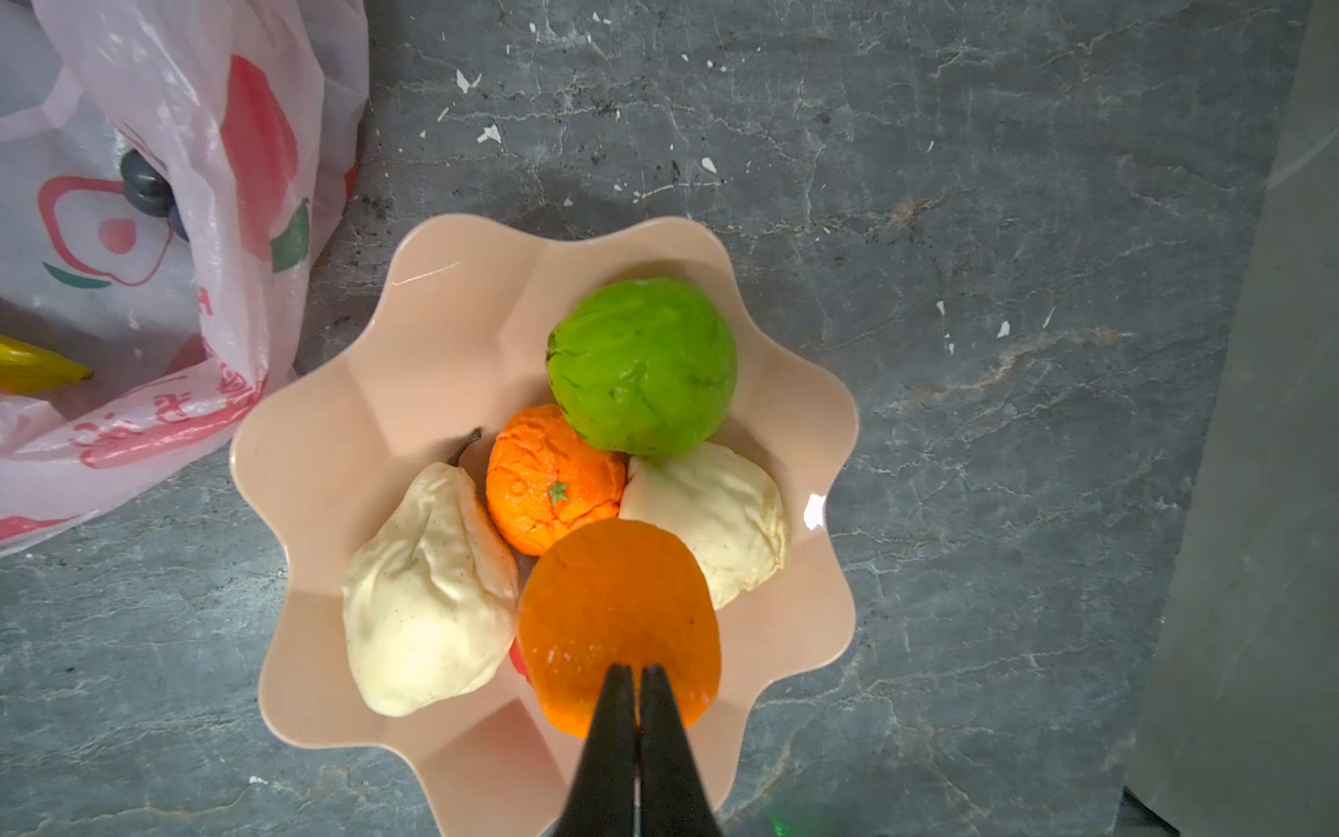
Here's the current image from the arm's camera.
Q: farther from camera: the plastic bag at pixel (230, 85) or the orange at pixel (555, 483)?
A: The orange, I'd say.
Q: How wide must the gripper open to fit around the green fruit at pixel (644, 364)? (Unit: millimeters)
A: roughly 68 mm
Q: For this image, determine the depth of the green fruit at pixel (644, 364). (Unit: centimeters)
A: Estimated at 15.6 cm.
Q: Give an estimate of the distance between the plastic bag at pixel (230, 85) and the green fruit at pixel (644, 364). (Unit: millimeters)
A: ~138 mm
